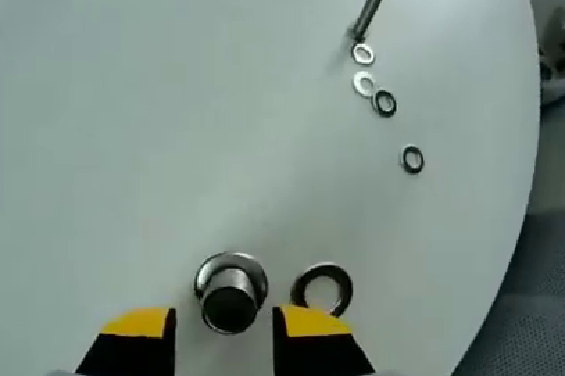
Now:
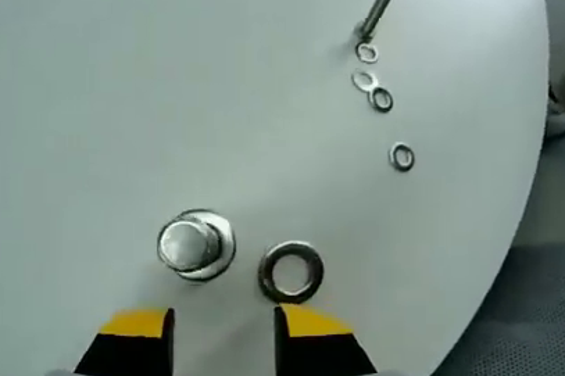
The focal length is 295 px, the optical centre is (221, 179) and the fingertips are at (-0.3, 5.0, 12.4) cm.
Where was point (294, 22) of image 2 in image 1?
[283, 31]
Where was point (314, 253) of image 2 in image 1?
[342, 272]
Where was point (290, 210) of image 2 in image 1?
[304, 226]
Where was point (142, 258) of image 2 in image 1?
[157, 281]
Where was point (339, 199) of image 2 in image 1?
[356, 213]
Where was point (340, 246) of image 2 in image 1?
[361, 257]
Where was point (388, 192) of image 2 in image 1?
[400, 198]
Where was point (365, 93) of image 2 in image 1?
[368, 98]
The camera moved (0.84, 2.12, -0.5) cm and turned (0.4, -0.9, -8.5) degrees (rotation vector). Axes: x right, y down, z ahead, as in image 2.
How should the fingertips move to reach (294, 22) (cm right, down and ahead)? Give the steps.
Same point in image 1: (283, 31)
Lens distortion: too large to triangulate
Depth by eye ≈ 19.1 cm
Right of the camera ≈ 5.5 cm
Down from the camera ≈ -11.6 cm
From the fingertips = (right, down, depth) - fingertips = (5.5, -11.6, 19.1) - (-0.3, 5.0, 12.4) = (5.8, -16.6, 6.7) cm
Between the fingers? no
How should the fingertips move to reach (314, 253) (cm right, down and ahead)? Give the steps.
Same point in image 1: (342, 272)
Lens distortion: too large to triangulate
Depth by eye ≈ 15.3 cm
Right of the camera ≈ 5.1 cm
Down from the camera ≈ 4.1 cm
From the fingertips = (right, down, depth) - fingertips = (5.1, 4.1, 15.3) - (-0.3, 5.0, 12.4) = (5.4, -0.9, 2.9) cm
Between the fingers? no
